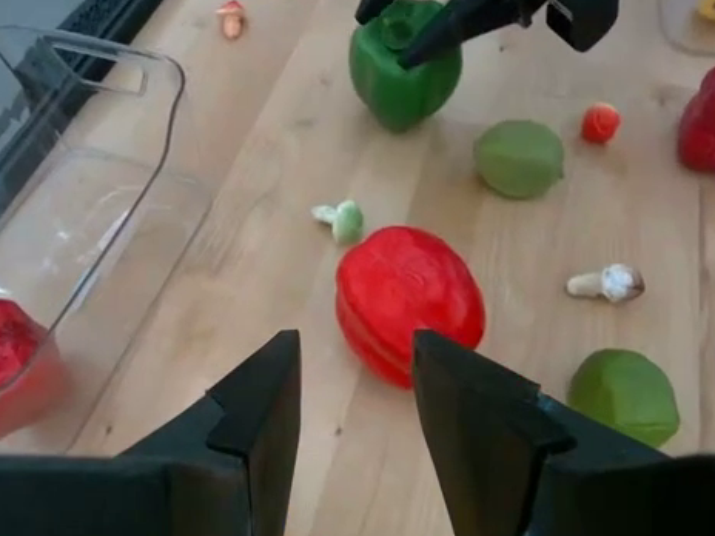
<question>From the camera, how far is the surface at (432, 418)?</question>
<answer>roughly 0.096 m</answer>
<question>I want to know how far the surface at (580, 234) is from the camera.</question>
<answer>roughly 0.354 m</answer>
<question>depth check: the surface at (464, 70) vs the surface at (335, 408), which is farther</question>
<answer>the surface at (464, 70)</answer>
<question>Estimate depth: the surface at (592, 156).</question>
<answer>roughly 0.387 m</answer>
